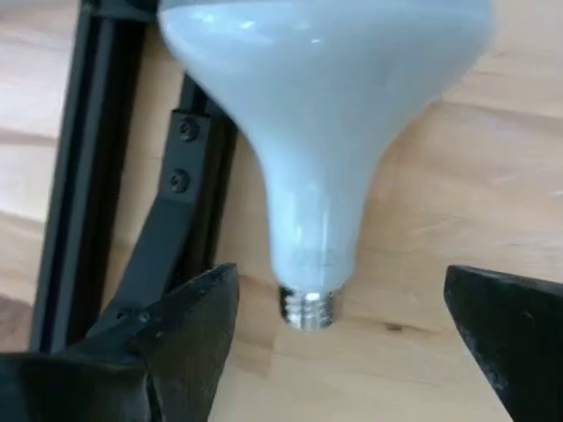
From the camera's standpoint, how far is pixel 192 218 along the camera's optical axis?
0.435ft

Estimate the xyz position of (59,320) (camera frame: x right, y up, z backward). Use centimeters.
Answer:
(-8.9, -4.4, -15.3)

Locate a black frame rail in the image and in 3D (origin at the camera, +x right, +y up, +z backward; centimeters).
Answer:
(93,152), at (-7.2, 2.2, -14.7)

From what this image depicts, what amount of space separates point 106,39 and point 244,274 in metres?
0.105

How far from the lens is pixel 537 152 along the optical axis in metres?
0.128

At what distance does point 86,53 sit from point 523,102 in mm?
161

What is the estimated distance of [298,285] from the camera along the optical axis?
121 millimetres

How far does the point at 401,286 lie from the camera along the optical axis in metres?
0.140

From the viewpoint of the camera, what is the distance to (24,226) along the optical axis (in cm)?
17.8

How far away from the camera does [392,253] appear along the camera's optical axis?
14.0 cm

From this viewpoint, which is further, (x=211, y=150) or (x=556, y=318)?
(x=211, y=150)

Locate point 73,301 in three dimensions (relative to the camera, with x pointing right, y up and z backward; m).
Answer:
(-0.083, -0.036, -0.153)

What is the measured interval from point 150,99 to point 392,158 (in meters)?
0.101

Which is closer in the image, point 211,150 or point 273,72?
point 273,72

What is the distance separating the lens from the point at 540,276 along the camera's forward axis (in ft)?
0.421

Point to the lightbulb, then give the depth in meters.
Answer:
[320, 95], 0.090 meters

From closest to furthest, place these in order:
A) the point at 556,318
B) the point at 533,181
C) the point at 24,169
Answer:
the point at 556,318, the point at 533,181, the point at 24,169

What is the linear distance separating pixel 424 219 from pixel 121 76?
12.9 centimetres

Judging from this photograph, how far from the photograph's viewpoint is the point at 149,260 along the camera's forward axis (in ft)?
0.419
